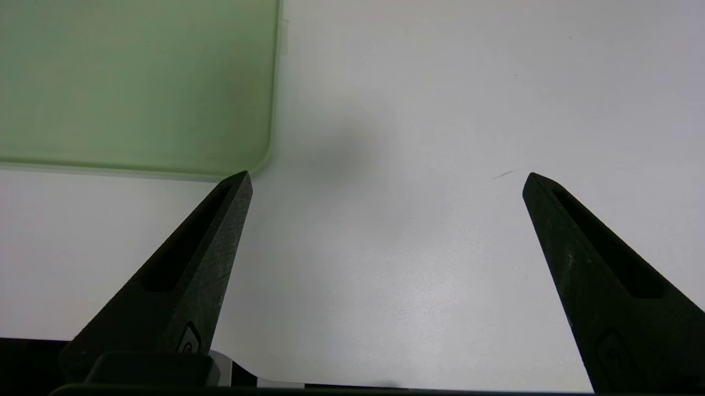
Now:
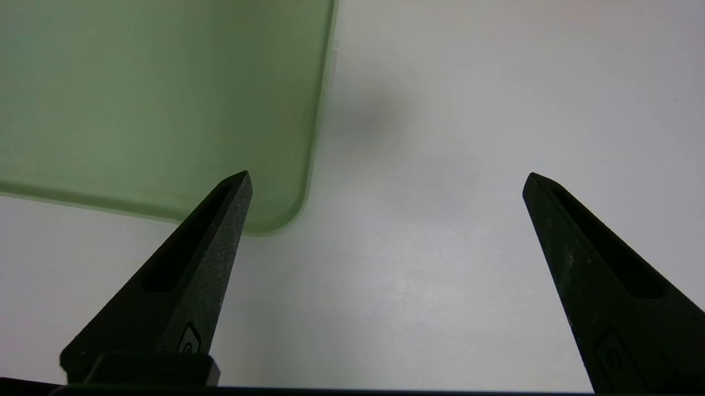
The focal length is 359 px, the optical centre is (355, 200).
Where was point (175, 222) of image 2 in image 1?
[164, 181]
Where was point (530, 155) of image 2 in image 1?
[458, 94]
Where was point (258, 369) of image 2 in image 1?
[244, 308]
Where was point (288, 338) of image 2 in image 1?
[269, 275]
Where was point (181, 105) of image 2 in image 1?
[165, 84]
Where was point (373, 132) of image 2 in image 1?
[325, 89]
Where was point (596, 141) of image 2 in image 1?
[511, 77]
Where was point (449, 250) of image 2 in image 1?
[401, 181]
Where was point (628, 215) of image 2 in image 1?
[551, 136]
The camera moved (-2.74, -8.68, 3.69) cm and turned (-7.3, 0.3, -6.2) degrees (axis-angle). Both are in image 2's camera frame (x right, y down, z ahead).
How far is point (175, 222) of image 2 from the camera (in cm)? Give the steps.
In image 1: (164, 181)
Lens distortion: small
Without the rotation = (164, 181) rotated by (7.3, -0.3, 6.2) degrees = (164, 113)
Disparity in y = 113 - 222 = -109 px
Pixels from centre = 113 - 200 = -87 px
Depth = (focal length × move down - pixels from centre × move ahead) / disparity = (359 × (-8.68) - (-87) × 3.69) / (-109) = (-3116.12 - (-321.03)) / (-109) = -2795.09 / (-109) = 25.6 cm
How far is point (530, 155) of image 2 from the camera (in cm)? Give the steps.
In image 1: (458, 94)
Lens distortion: small
Without the rotation = (458, 94) rotated by (7.3, -0.3, 6.2) degrees = (474, 55)
Disparity in y = 55 - 155 = -100 px
Pixels from centre = 55 - 200 = -145 px
Depth = (focal length × move down - pixels from centre × move ahead) / disparity = (359 × (-8.68) - (-145) × 3.69) / (-100) = (-3116.12 - (-535.05)) / (-100) = -2581.07 / (-100) = 25.8 cm
